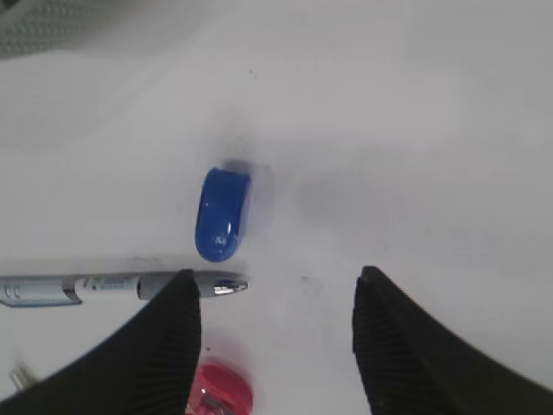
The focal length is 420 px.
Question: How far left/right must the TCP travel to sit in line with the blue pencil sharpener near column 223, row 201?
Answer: 2.1 centimetres left

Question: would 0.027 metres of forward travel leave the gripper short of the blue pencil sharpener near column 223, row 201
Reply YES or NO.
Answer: YES

